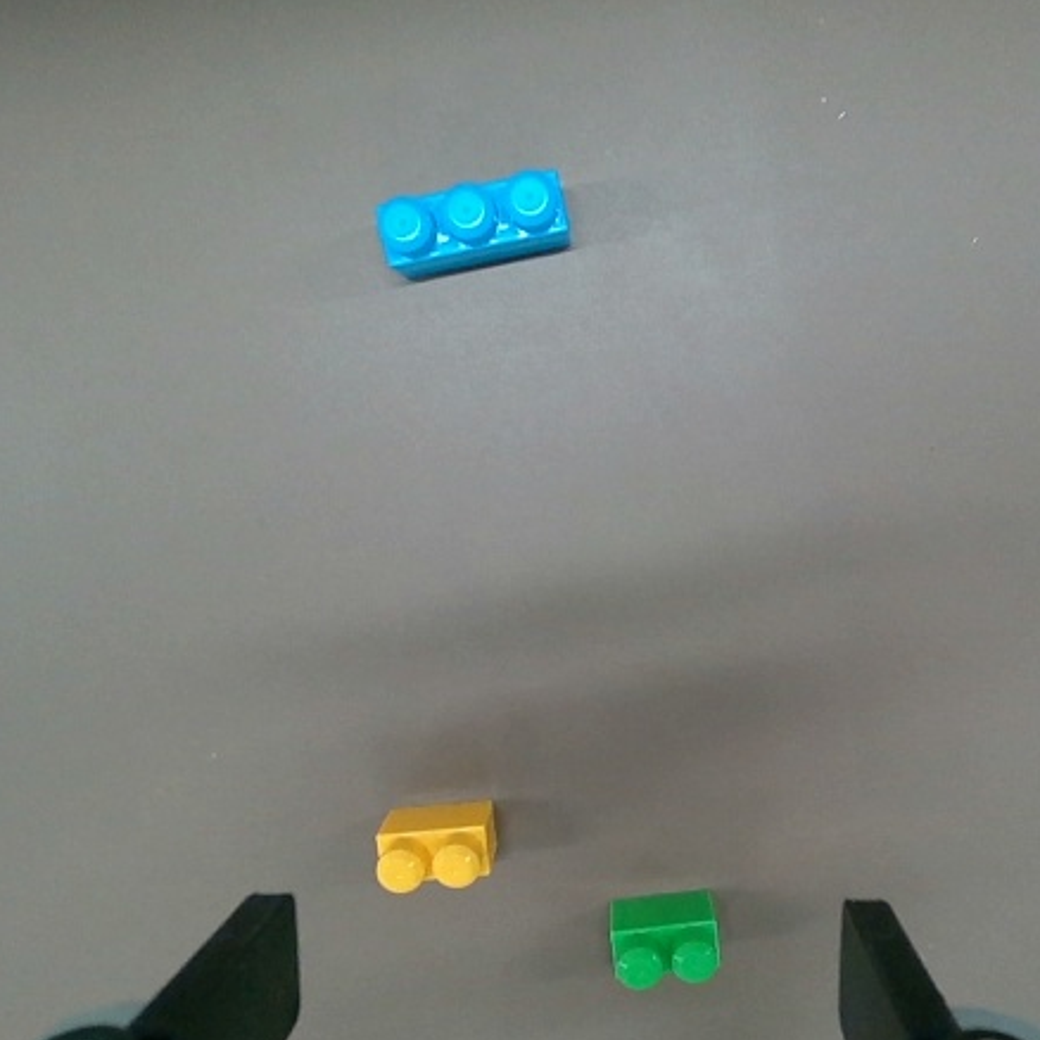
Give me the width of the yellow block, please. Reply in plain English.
I'd estimate 65 millimetres.

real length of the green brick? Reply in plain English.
Best guess, 63 millimetres.

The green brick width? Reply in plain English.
43 millimetres

